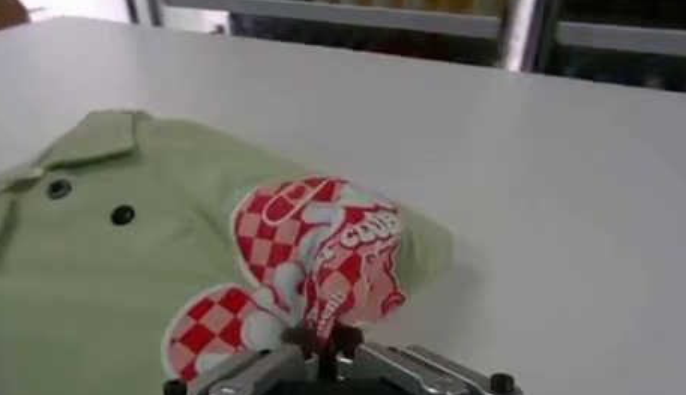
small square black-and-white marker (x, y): small square black-and-white marker not found
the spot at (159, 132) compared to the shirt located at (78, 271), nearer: shirt located at (78, 271)
